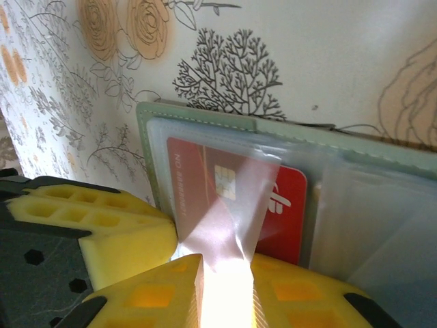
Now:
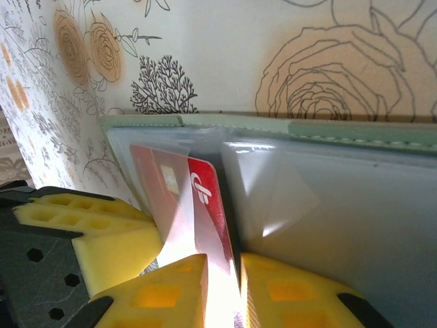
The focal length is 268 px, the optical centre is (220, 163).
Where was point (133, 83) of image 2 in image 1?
[182, 62]
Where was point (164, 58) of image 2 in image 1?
[238, 33]
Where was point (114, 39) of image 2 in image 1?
[163, 6]
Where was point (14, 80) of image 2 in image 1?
[11, 50]
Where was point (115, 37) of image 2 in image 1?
[166, 4]
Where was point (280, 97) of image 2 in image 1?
[427, 96]
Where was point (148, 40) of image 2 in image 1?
[218, 9]
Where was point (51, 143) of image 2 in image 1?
[50, 124]
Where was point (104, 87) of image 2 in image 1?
[136, 64]
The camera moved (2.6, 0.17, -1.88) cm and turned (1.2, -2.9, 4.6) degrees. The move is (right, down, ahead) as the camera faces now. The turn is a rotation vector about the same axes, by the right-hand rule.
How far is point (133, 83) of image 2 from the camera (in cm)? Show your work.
Same point in image 1: (182, 62)
Lens distortion: small
Corrected for the turn = (182, 62) rotated by (-1.2, 2.9, -4.6) degrees = (188, 72)
Disparity in x = 188 - 133 = 55 px
Pixels from centre = 188 - 220 = -32 px
Depth = (focal length * move right - pixels from centre * move ahead) / disparity = (268 * 2.6 - (-32) * (-1.88)) / 55 = (696.8 - 60.16) / 55 = 636.64 / 55 = 11.6 cm
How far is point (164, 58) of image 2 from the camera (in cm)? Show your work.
Same point in image 1: (238, 33)
Lens distortion: small
Corrected for the turn = (238, 33) rotated by (-1.2, 2.9, -4.6) degrees = (241, 38)
Disparity in x = 241 - 164 = 77 px
Pixels from centre = 241 - 220 = 21 px
Depth = (focal length * move right - pixels from centre * move ahead) / disparity = (268 * 2.6 - 21 * (-1.88)) / 77 = (696.8 - (-39.48)) / 77 = 736.28 / 77 = 9.6 cm
